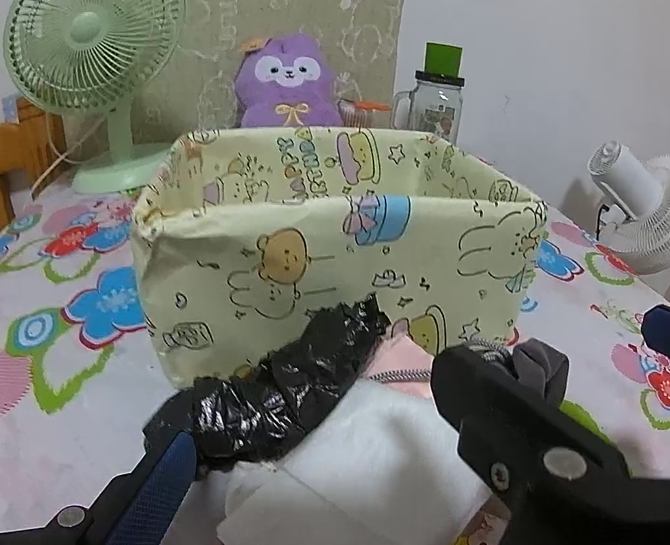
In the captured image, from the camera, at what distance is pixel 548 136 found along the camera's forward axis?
0.73 m

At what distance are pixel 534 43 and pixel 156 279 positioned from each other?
31.14 inches

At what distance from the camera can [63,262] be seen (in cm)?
30.5

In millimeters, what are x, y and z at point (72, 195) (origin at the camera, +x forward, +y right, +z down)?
(445, -342, -109)

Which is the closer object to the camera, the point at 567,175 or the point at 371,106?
the point at 371,106

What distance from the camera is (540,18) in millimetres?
597

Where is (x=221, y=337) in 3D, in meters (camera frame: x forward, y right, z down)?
(0.179, -0.052, 0.029)

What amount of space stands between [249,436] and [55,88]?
0.44 meters

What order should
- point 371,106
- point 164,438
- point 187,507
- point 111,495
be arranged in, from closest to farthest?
point 111,495
point 164,438
point 187,507
point 371,106

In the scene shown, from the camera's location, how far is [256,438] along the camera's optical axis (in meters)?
0.13

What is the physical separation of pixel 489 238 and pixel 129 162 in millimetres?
479

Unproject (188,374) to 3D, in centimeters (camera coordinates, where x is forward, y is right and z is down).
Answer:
(18.8, -7.3, 4.9)

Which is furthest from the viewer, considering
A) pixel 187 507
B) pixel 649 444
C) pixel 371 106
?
pixel 371 106

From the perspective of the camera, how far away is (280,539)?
0.331ft

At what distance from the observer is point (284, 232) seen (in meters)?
0.15

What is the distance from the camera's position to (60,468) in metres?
0.14

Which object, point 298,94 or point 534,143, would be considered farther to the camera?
point 534,143

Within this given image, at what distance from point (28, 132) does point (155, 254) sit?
0.59m

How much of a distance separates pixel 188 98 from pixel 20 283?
0.42m

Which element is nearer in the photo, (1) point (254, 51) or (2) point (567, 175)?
(1) point (254, 51)

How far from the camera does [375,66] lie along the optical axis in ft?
2.02

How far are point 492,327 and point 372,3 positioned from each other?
583 millimetres

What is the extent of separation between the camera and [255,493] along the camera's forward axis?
0.12 m
